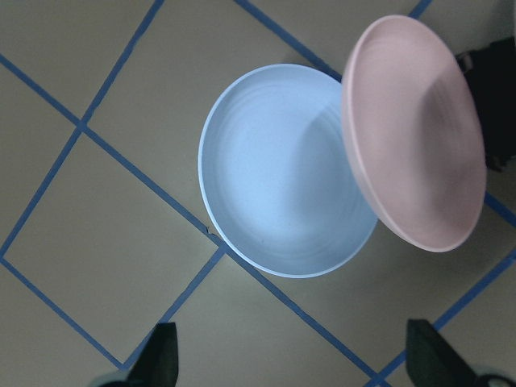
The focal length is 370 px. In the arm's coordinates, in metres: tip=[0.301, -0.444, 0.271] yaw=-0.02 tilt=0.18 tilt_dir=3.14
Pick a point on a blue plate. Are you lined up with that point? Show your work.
Blue plate: pixel (274, 178)
Where the gripper would land: (315, 224)
Error right in the image ≈ -0.041 m
Error up in the image ≈ 0.048 m
Image right, in the arm's axes = (cos(yaw), sin(yaw)) = (cos(-0.02), sin(-0.02)) = (1.000, -0.020)
Image up, in the arm's axes = (-sin(yaw), cos(yaw)) = (0.020, 1.000)
Move = error right × image right + error up × image up = -0.041 × (1.000, -0.020) + 0.048 × (0.020, 1.000) = (-0.040, 0.049) m
Target = tip + move = (0.301, -0.444) + (-0.040, 0.049) = (0.261, -0.395) m
Length of the move = √((-0.040)² + 0.049²) = 0.063 m
Lined up (within 0.02 m)? 0.063 ≥ 0.02, so no
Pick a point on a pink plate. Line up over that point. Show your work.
Pink plate: pixel (415, 133)
Where the gripper would land: (315, 224)
Error right in the image ≈ 0.093 m
Error up in the image ≈ 0.090 m
Image right, in the arm's axes = (cos(yaw), sin(yaw)) = (cos(-0.02), sin(-0.02)) = (1.000, -0.020)
Image up, in the arm's axes = (-sin(yaw), cos(yaw)) = (0.020, 1.000)
Move = error right × image right + error up × image up = 0.093 × (1.000, -0.020) + 0.090 × (0.020, 1.000) = (0.095, 0.088) m
Target = tip + move = (0.301, -0.444) + (0.095, 0.088) = (0.396, -0.356) m
Length of the move = √(0.095² + 0.088²) = 0.129 m
Already lined up (within 0.02 m)? 0.129 ≥ 0.02, so no
